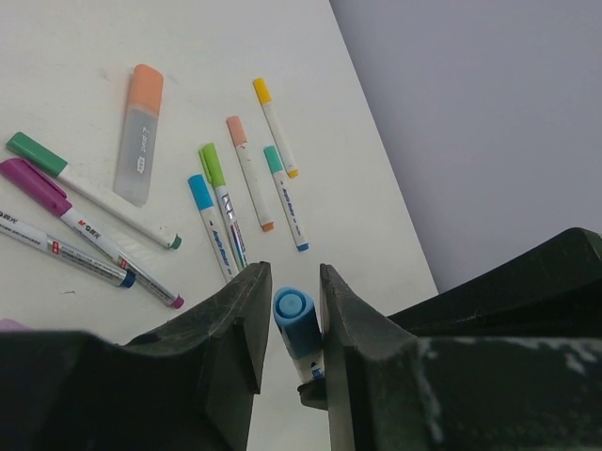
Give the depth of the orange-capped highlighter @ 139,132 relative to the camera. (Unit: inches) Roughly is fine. approximately 11 inches
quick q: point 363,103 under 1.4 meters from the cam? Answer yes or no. yes
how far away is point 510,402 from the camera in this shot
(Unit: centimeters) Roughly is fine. approximately 3 centimeters
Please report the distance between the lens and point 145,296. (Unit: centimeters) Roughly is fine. approximately 26 centimeters
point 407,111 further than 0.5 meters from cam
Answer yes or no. yes
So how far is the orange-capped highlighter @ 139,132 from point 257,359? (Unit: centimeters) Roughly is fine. approximately 22 centimeters
